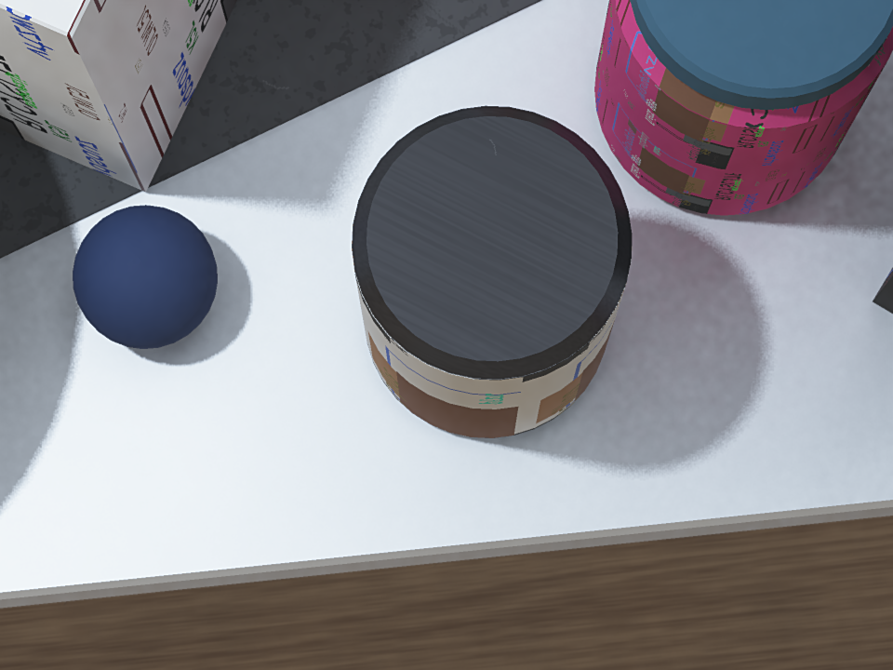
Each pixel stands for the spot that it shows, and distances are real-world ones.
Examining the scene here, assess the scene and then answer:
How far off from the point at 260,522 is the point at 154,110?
0.127m

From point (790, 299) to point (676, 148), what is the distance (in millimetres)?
81

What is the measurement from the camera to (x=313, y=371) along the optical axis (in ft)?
2.519

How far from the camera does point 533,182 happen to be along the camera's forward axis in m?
0.666

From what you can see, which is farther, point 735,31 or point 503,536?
point 503,536

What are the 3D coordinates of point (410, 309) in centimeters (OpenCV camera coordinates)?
(-0.9, -0.7, 65.9)

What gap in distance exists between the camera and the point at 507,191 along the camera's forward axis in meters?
0.665

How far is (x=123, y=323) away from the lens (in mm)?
736

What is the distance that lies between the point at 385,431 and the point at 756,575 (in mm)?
751

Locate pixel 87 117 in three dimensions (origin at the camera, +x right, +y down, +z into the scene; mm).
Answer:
(-100, -61, 708)

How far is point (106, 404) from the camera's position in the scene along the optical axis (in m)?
0.766

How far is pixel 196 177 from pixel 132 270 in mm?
59

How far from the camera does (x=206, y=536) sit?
29.86 inches

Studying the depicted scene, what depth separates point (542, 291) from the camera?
2.165 ft

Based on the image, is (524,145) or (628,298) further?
(628,298)

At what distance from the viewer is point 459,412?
28.29 inches
